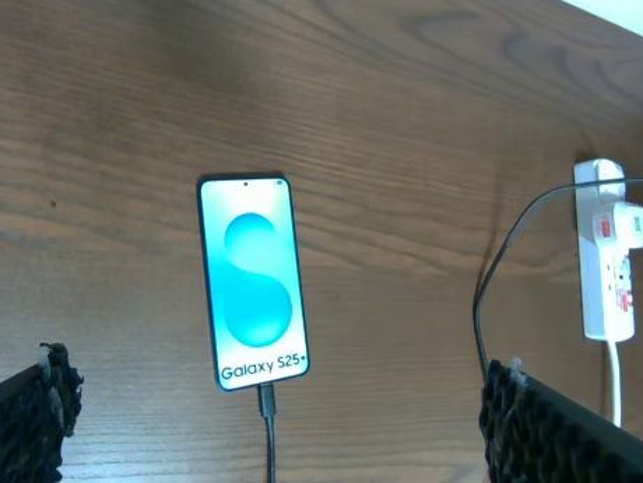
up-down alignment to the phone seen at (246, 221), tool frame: down by 7.4 cm
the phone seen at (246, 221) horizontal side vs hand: left
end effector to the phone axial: 24.4 cm
